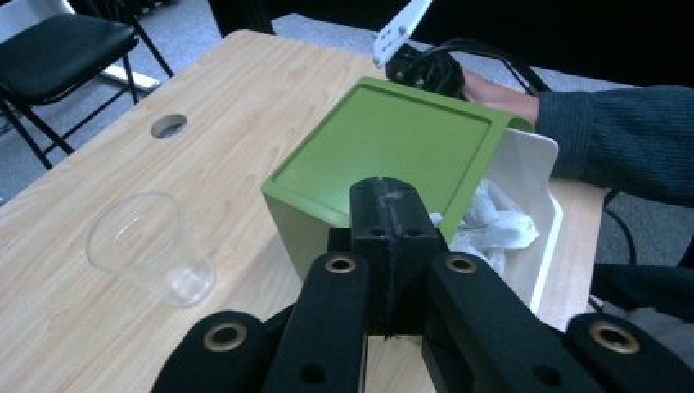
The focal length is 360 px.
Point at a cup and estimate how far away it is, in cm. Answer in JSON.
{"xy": [141, 249], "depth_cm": 29.4}
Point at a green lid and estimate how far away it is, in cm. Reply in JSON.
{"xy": [413, 135], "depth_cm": 24.9}
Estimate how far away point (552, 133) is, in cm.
33.3
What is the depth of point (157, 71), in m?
1.75
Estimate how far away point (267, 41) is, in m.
0.60
